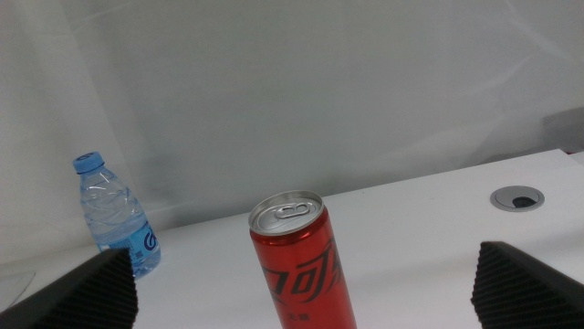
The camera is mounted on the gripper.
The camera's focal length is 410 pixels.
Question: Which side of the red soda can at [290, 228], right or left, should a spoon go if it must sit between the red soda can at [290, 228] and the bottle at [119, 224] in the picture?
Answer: Left

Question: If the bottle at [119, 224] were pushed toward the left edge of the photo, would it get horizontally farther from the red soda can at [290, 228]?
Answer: Yes

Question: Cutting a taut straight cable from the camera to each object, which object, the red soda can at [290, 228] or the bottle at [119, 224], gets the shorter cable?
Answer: The red soda can

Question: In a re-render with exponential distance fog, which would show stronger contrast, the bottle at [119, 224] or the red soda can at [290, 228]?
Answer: The red soda can

